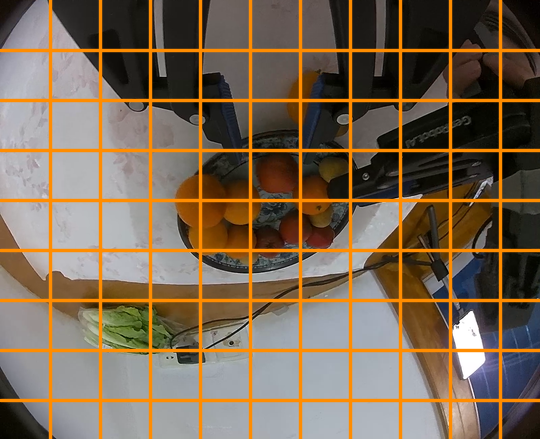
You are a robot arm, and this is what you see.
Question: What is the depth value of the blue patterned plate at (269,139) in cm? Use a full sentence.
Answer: Measured from the camera, the blue patterned plate at (269,139) is 14.0 centimetres away.

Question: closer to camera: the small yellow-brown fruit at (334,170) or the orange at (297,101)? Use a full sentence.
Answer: When the small yellow-brown fruit at (334,170) and the orange at (297,101) are compared by distance to the camera, the closer is the orange.

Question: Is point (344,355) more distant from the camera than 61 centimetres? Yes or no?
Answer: No.

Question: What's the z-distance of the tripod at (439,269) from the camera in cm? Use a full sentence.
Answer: The distance between the camera and the tripod at (439,269) comes out to 31.7 centimetres.

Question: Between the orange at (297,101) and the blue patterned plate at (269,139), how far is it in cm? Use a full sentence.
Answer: The 3D distance between the blue patterned plate at (269,139) and the orange at (297,101) comes to 3.6 centimetres.

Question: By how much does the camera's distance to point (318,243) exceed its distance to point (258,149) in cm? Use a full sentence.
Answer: Subtracting the depth of point (258,149) from that of point (318,243) gives 6.4 centimetres.

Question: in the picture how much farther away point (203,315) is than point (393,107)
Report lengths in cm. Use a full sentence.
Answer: Subtracting the depth of point (393,107) from that of point (203,315) gives 21.7 centimetres.

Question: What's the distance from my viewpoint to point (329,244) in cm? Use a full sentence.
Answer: The camera depth at point (329,244) is 21.5 centimetres.

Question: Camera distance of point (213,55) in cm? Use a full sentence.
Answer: Point (213,55) sits 10.0 centimetres from the camera.

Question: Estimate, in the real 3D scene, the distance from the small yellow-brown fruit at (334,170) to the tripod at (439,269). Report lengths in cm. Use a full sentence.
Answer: Going straight from the small yellow-brown fruit at (334,170) to the tripod at (439,269) covers 37.7 centimetres.

